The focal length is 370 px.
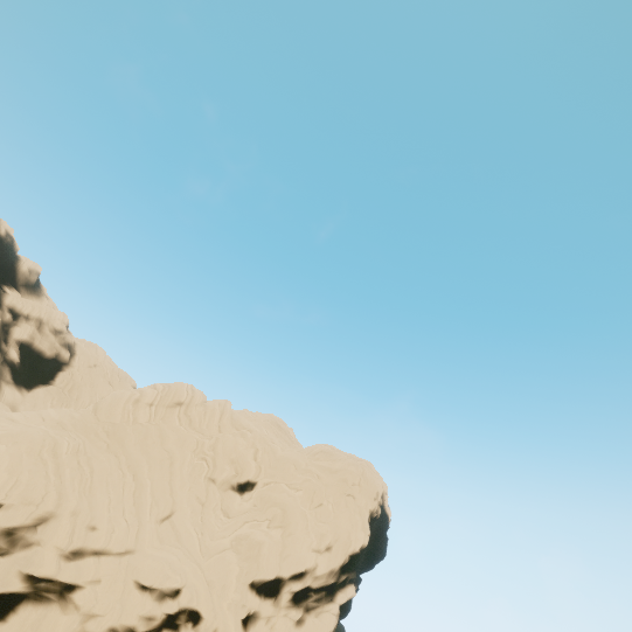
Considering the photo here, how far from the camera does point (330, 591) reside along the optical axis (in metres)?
32.0

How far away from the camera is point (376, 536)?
41507 mm

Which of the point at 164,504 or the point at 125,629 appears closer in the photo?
the point at 125,629

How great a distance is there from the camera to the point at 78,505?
28775 mm

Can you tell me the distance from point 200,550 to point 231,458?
9146 millimetres

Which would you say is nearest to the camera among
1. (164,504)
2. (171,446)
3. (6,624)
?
(6,624)

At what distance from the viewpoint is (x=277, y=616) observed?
97.8 feet

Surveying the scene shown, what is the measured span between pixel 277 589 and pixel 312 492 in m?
8.25

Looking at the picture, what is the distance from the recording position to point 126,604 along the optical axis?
87.8 feet

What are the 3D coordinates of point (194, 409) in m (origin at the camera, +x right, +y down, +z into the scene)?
(-14.63, 11.57, 46.06)

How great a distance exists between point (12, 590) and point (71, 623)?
4.40m

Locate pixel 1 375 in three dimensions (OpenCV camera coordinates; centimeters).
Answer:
(-6524, 1284, 8169)

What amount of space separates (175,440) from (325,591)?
20.6 m

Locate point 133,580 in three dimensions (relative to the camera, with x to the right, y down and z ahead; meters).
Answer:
(-13.41, 19.67, 28.02)

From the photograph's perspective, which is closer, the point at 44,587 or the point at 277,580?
the point at 44,587

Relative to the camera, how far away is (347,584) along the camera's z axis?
32.9 meters

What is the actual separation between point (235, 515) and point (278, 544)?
6256mm

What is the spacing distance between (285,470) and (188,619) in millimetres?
14976

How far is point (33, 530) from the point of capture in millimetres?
26947

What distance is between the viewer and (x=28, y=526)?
1061 inches

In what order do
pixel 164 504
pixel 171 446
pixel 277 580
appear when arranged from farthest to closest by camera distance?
1. pixel 171 446
2. pixel 164 504
3. pixel 277 580

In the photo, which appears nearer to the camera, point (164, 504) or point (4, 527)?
point (4, 527)

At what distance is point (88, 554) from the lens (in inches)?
1103
